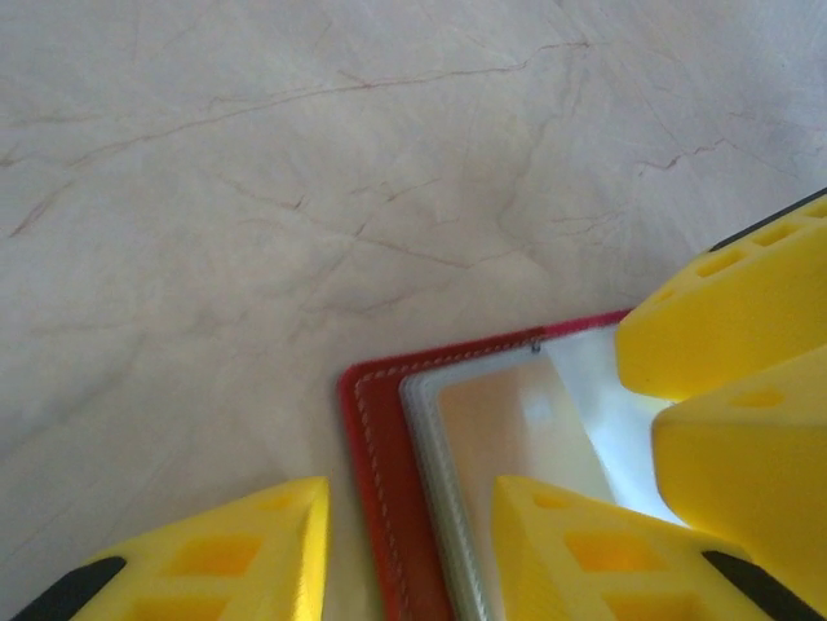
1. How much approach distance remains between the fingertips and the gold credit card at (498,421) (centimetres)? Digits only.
2.5
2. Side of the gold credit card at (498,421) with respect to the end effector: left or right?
right
